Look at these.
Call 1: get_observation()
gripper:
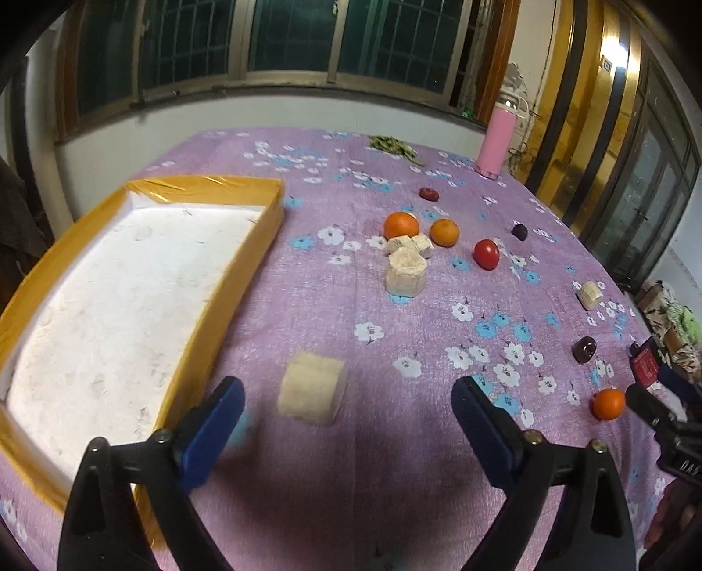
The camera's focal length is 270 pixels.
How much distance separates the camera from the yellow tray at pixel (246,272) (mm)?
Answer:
About 176mm
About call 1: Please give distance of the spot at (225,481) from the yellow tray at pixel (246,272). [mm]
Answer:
About 132mm
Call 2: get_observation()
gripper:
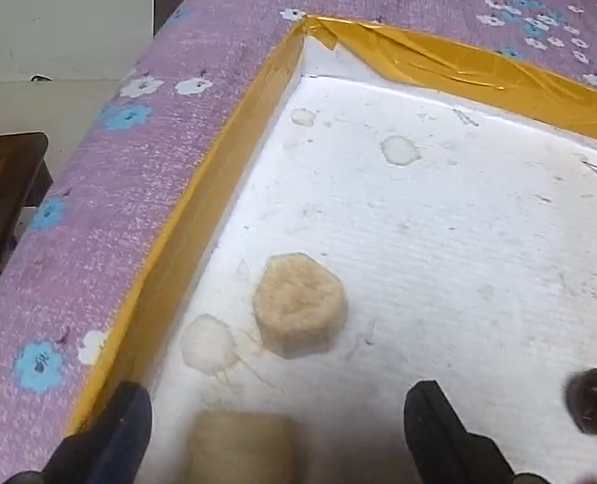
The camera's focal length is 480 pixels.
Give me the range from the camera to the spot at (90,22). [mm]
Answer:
About 1326mm
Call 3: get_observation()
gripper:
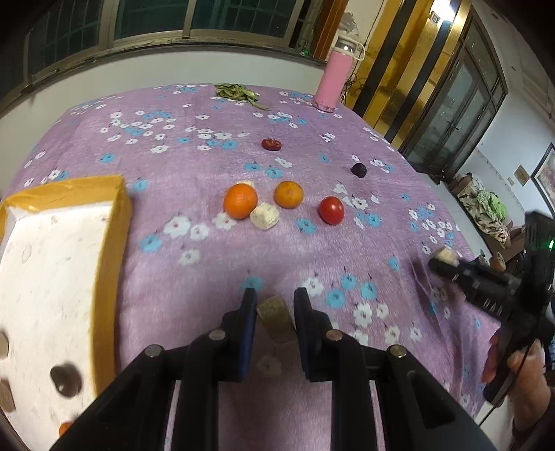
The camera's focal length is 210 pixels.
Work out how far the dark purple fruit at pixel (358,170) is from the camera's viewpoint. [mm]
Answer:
About 317mm
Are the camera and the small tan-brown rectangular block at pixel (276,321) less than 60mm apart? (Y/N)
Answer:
N
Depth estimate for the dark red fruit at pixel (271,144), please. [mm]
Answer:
About 295mm
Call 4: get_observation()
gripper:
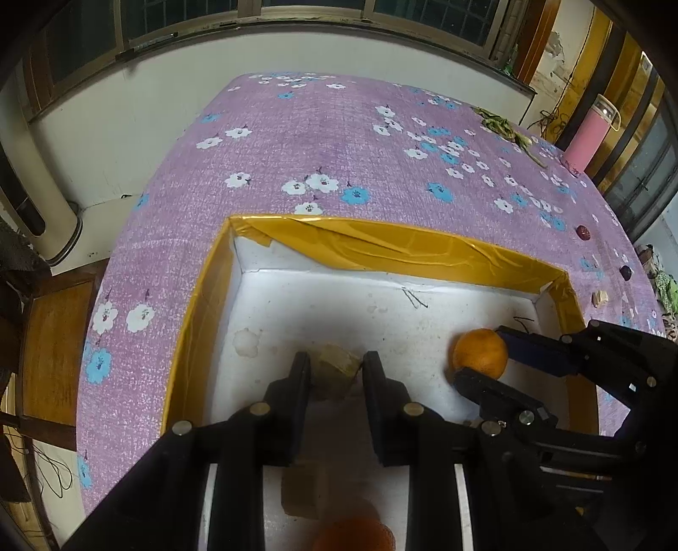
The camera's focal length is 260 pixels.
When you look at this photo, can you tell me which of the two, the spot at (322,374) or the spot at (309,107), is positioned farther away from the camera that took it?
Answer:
The spot at (309,107)
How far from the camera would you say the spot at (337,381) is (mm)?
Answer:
About 108mm
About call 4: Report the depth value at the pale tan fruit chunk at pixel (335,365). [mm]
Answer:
About 104mm
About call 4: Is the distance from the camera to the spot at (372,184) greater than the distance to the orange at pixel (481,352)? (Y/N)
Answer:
Y
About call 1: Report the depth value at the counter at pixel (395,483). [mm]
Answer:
About 116mm
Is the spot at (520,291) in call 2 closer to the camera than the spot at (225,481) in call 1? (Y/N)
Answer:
N
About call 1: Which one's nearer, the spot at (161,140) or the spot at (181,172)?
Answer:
The spot at (181,172)
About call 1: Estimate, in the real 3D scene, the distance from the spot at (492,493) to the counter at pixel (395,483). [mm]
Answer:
About 62mm
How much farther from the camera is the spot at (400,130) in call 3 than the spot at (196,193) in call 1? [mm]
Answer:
929mm
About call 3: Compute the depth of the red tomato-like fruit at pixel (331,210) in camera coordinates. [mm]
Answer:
About 225mm
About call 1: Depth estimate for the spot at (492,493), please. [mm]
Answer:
About 111mm
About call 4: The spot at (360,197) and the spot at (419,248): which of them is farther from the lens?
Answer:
The spot at (360,197)
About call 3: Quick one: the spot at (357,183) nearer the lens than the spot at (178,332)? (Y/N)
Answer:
N
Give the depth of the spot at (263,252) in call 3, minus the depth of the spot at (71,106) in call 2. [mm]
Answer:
-1238mm
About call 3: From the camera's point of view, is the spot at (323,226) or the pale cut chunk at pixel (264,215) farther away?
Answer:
The spot at (323,226)
